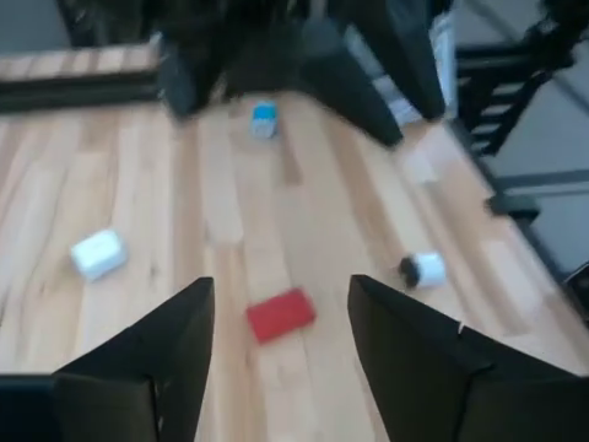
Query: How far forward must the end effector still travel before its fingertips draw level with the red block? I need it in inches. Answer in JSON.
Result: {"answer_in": 9.3}
